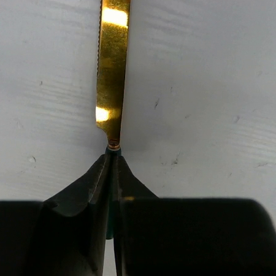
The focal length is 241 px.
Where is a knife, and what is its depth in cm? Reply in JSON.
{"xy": [112, 62], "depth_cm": 12.9}
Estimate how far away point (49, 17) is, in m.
0.122
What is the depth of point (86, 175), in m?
0.106
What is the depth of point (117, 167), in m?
0.119
